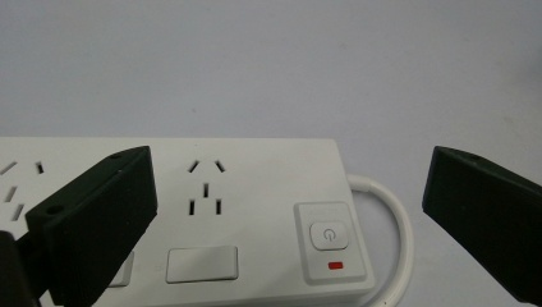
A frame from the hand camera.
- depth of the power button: 13 centimeters
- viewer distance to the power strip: 12 centimeters
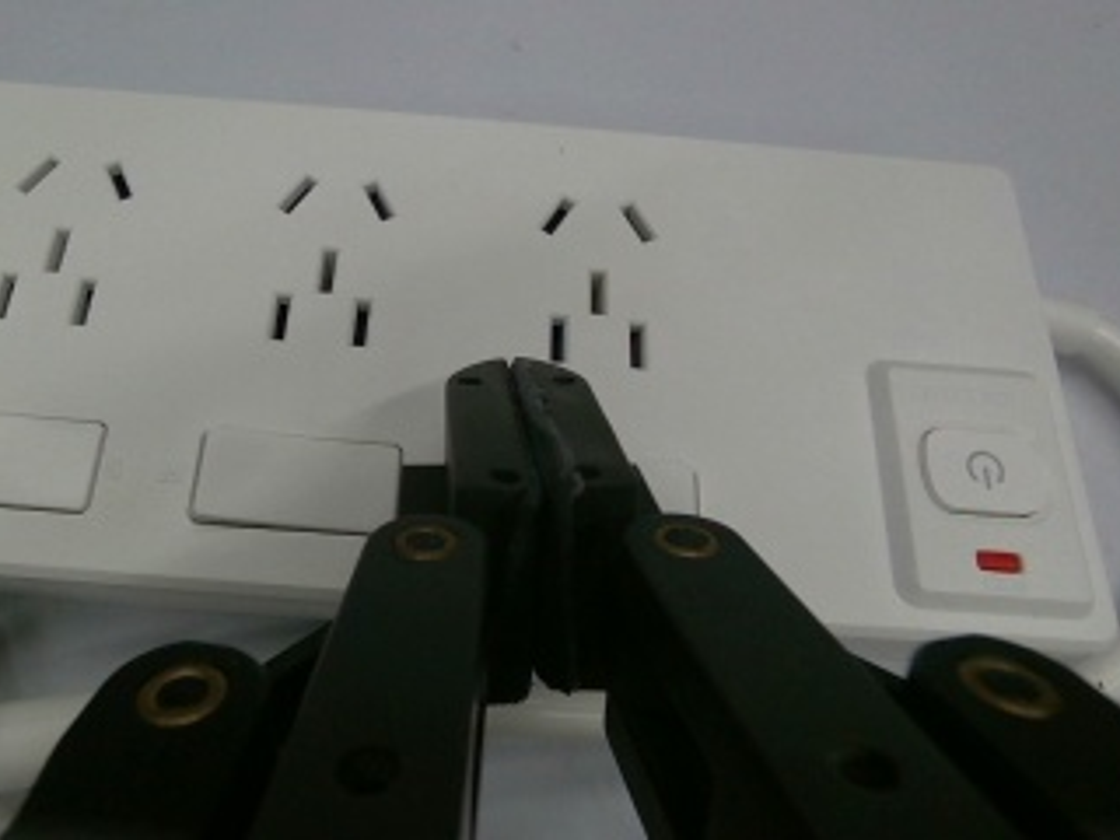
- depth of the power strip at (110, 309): 12 centimeters
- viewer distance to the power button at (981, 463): 11 centimeters
